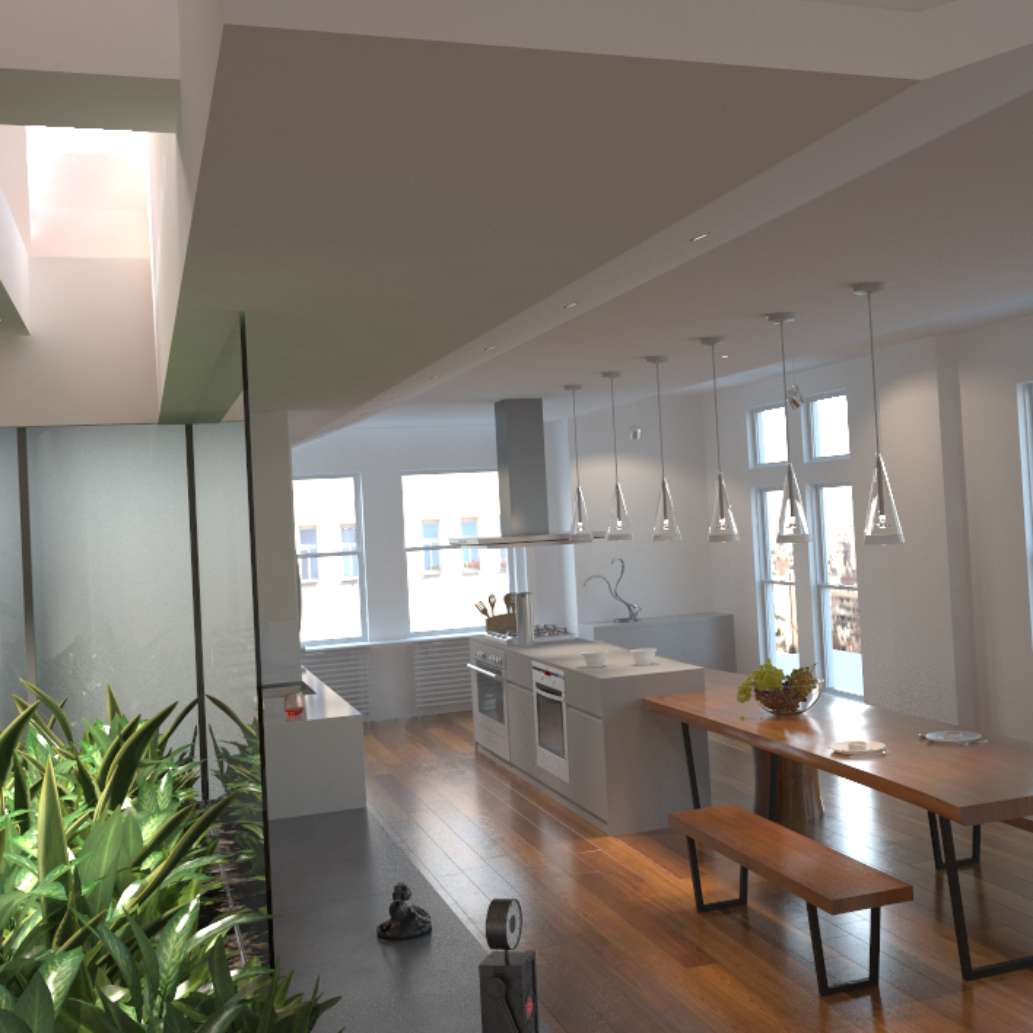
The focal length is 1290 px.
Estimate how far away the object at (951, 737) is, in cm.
529.6
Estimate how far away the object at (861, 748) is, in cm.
518.8
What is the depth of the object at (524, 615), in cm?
869.2
